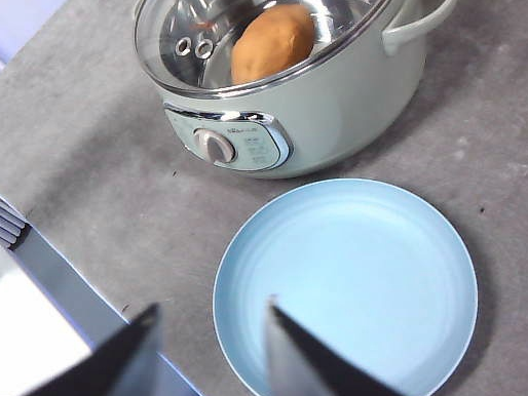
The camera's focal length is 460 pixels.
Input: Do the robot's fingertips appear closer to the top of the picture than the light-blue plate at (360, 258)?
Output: no
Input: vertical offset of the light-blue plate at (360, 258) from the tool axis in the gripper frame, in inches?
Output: 3.6 inches down
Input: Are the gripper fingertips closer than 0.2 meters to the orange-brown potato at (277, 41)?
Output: no
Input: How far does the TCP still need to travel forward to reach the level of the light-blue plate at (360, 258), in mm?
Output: 231 millimeters
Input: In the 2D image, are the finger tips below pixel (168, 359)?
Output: no
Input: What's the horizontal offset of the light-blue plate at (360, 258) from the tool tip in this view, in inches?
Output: 4.8 inches right
